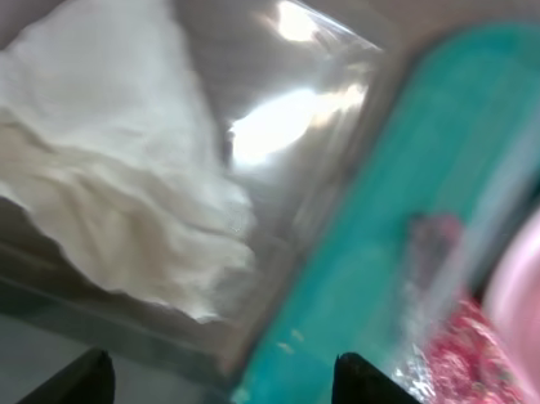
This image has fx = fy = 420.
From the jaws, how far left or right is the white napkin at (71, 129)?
Left by 0.058 m
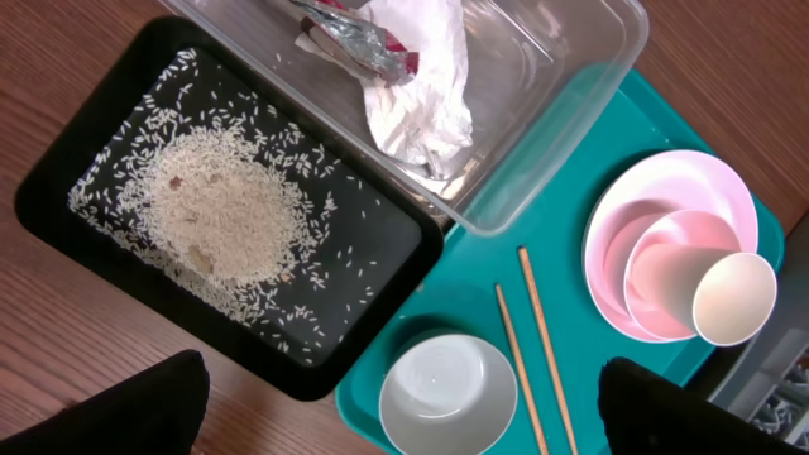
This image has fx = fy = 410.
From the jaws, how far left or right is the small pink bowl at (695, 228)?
Right by 0.262 m
